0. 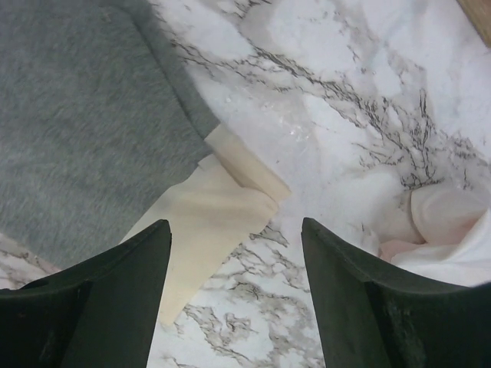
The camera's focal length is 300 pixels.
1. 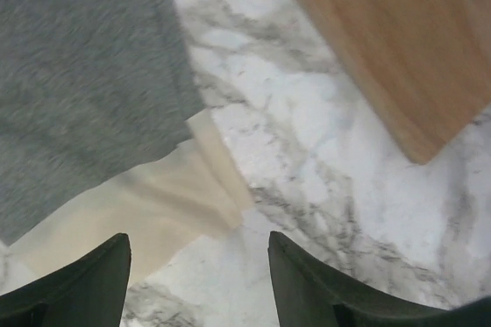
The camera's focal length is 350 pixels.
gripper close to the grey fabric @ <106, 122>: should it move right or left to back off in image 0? right
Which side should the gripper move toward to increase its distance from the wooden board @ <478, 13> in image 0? left
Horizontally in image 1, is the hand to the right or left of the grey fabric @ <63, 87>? right
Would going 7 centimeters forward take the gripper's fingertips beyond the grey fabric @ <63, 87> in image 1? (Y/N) N
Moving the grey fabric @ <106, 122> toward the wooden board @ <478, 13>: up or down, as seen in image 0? up
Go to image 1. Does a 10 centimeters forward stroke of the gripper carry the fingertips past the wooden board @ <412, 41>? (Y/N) N
